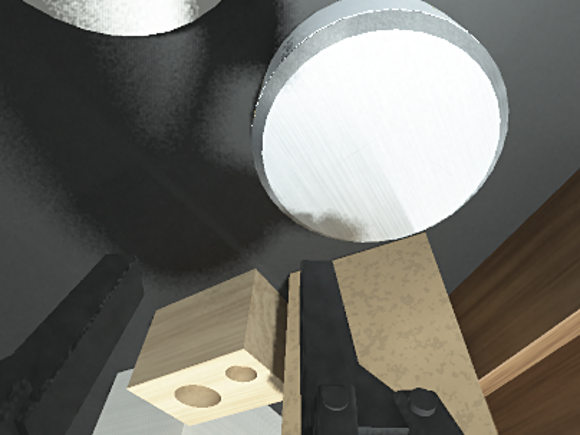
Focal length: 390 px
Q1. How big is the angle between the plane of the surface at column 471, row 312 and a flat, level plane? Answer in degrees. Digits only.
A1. 90

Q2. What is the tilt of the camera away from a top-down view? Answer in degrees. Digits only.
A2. 39

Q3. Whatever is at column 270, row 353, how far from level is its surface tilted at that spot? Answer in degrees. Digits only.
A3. 90

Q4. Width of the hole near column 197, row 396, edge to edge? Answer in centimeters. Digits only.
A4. 2.5

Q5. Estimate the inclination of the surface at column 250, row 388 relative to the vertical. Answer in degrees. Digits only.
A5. 88

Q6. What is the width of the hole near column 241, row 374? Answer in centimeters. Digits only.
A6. 1.6

